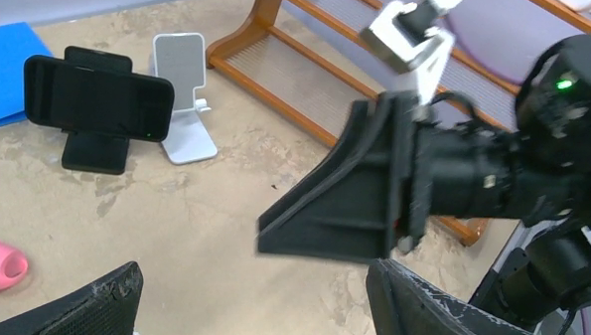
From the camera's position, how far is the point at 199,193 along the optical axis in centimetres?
52.4

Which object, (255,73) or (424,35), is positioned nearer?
(424,35)

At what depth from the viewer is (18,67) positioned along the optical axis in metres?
0.544

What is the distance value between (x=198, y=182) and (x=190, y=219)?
0.189 ft

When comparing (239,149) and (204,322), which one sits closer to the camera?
(204,322)

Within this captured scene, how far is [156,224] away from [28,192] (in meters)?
0.138

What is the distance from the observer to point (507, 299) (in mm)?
536

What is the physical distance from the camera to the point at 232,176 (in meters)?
0.559

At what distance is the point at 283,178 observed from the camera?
586mm

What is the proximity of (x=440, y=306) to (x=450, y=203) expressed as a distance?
0.581 ft

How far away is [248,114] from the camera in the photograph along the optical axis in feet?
2.133

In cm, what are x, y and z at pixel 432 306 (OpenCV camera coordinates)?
(3.2, 3.3, 10.0)

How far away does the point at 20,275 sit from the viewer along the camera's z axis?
1.213ft

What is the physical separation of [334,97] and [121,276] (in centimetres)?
64.9

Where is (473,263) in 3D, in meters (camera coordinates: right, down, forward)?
(0.250, 0.136, 0.597)

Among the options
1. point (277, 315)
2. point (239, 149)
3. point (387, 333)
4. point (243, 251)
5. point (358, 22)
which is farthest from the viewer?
point (358, 22)

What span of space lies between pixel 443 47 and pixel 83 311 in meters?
0.244

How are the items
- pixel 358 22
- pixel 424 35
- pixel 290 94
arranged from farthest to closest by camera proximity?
pixel 290 94 > pixel 358 22 > pixel 424 35

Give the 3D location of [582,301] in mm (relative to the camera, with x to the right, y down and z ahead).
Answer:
(311, 145, 456)

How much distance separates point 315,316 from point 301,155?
246mm

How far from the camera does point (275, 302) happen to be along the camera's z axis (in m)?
0.459

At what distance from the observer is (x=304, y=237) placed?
25.3cm

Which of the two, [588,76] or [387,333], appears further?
[588,76]
